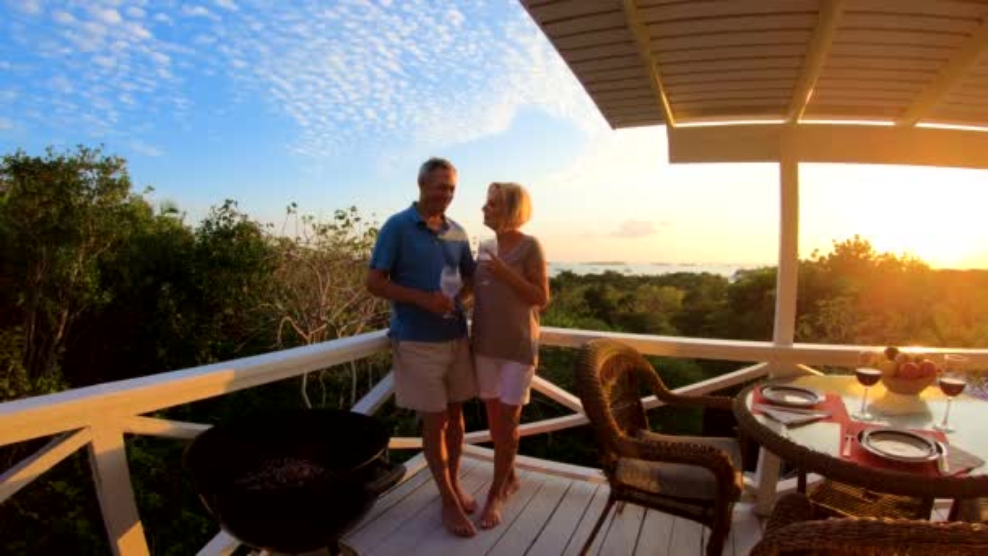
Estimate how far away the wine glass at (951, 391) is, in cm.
183.8
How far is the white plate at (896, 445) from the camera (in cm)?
159.9
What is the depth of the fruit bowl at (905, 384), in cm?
203.1
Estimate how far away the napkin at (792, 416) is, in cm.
185.9
